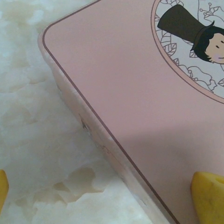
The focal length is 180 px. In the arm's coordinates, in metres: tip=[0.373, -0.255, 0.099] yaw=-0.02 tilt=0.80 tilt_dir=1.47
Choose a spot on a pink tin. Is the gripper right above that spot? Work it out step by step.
Pink tin: pixel (138, 107)
Spot straight below the gripper: (91, 179)
Gap right in the image ≈ 0.025 m
Gap up in the image ≈ 0.044 m
Image right, in the arm's axes = (cos(yaw), sin(yaw)) = (cos(-0.02), sin(-0.02)) = (1.000, -0.020)
Image up, in the arm's axes = (-sin(yaw), cos(yaw)) = (0.020, 1.000)
Move = gap right × image right + gap up × image up = 0.025 × (1.000, -0.020) + 0.044 × (0.020, 1.000) = (0.026, 0.043) m
New position = tip + move = (0.373, -0.255) + (0.026, 0.043) = (0.399, -0.212) m
Length of the move = √(0.026² + 0.043²) = 0.050 m
Lined up (within 0.02 m)? 0.050 ≥ 0.02, so no
